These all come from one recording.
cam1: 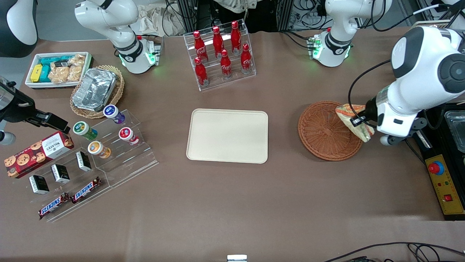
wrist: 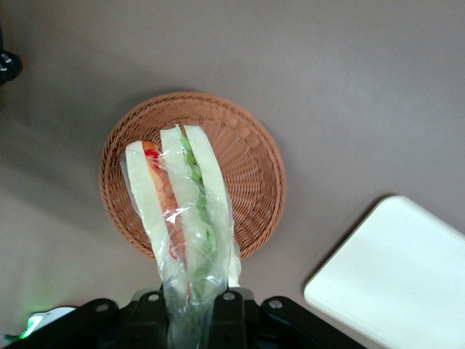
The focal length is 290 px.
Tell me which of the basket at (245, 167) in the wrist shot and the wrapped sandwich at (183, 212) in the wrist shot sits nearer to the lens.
wrapped sandwich
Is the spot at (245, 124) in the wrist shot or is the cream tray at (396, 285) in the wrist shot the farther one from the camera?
cream tray at (396, 285) in the wrist shot
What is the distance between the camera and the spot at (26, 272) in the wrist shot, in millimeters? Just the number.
579
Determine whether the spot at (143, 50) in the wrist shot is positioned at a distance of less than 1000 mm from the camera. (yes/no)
yes
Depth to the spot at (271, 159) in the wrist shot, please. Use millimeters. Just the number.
426
